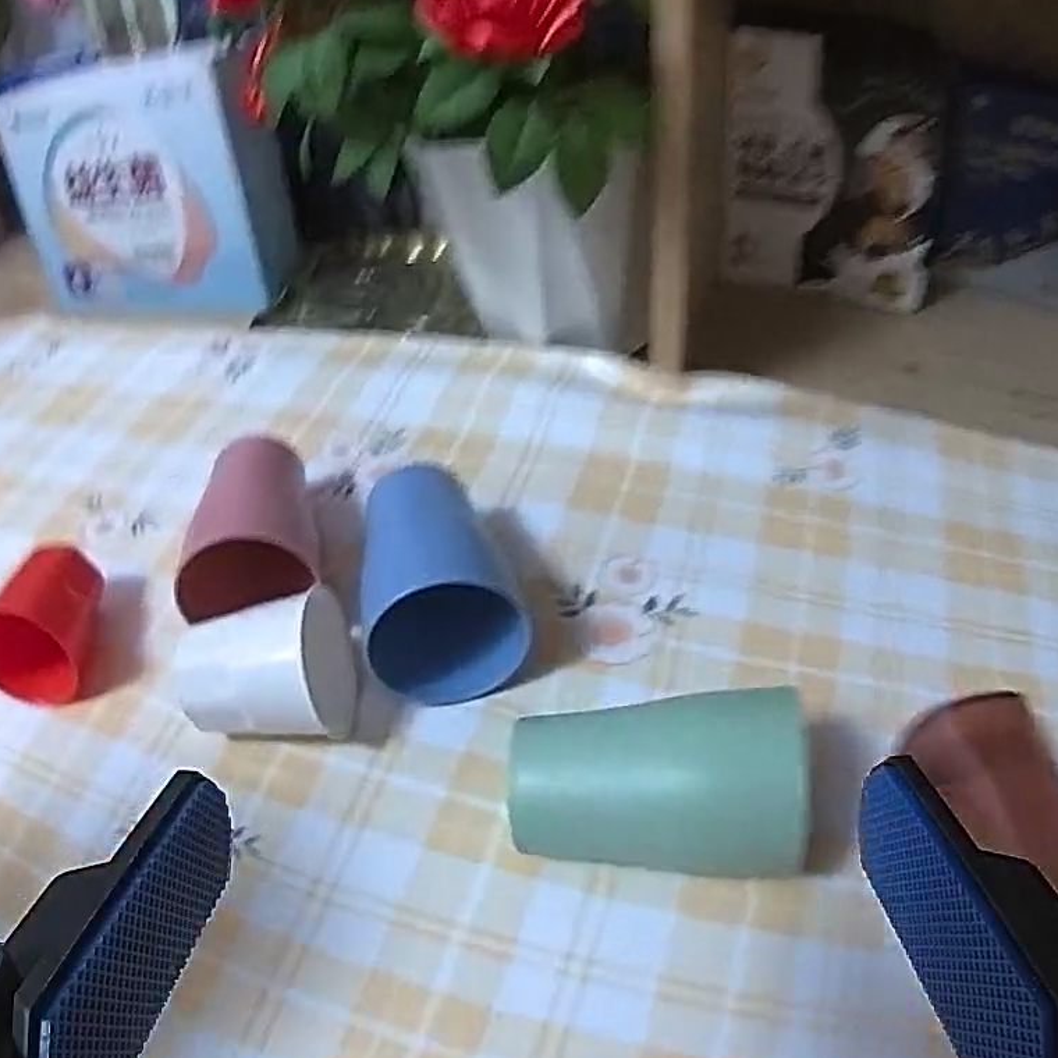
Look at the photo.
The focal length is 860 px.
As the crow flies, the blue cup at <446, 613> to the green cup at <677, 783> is 15 centimetres.
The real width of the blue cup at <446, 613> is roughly 6 centimetres.
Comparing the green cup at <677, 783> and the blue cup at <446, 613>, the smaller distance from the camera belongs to the green cup.
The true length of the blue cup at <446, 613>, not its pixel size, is 11 centimetres.
